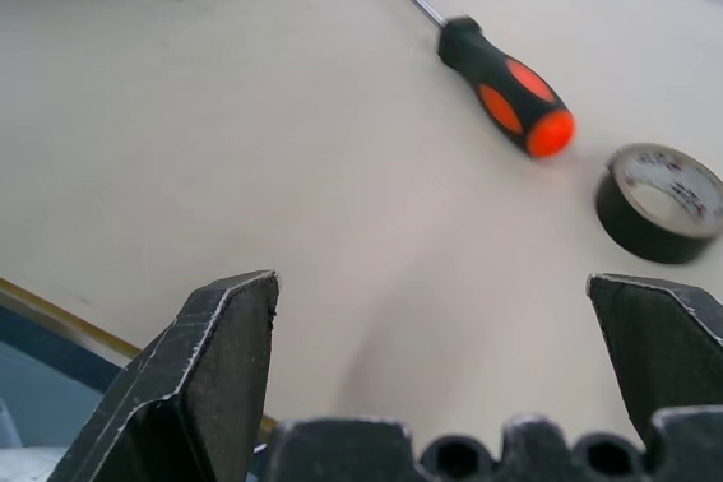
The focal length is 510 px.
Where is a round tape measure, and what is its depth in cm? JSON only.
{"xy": [661, 204], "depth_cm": 20.8}
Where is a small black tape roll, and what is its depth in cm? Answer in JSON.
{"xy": [639, 233], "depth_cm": 19.5}
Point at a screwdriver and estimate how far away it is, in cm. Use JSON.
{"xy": [519, 102], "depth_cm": 22.2}
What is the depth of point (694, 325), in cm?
7.0
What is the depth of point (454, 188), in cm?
20.1
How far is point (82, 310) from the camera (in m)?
0.144
